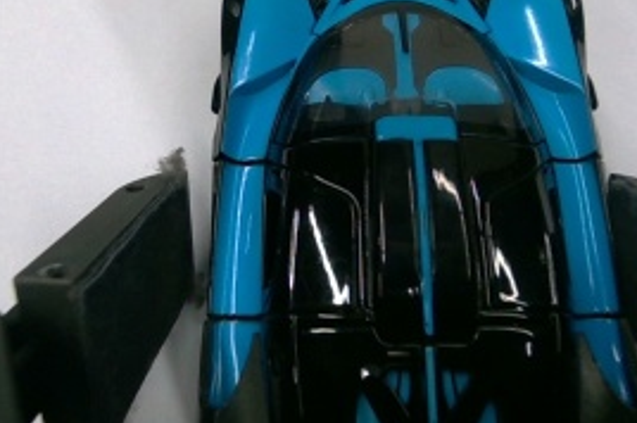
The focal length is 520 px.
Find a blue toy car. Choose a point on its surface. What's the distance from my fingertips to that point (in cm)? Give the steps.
Where the fingertips would meet: at (382, 201), depth: about 11.2 cm
Blue toy car: at (417, 322), depth: about 6.9 cm
Forward = object depth - fingertip depth = 6.9 - 11.2 = -4.3 cm
Right of the fingertips: about 0.1 cm
Down from the fingertips: about 1.3 cm
Straight-line distance = sqrt(forward^2 + right^2 + down^2) = sqrt((-4.3)^2 + 0.1^2 + 1.3^2) = 4.5 cm
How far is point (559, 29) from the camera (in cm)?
8.3
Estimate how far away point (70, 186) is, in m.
0.109
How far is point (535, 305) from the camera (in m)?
0.071
